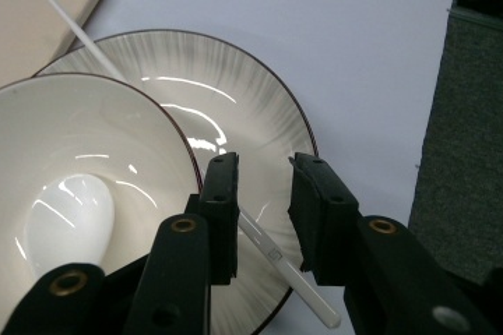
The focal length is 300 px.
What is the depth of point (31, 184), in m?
0.14
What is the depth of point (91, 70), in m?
0.18
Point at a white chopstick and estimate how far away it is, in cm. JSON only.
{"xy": [268, 247], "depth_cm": 14.2}
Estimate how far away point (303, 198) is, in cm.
9.1
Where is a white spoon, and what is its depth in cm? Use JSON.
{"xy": [69, 226], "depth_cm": 14.3}
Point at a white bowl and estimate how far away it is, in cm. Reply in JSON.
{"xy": [60, 126], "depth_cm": 13.5}
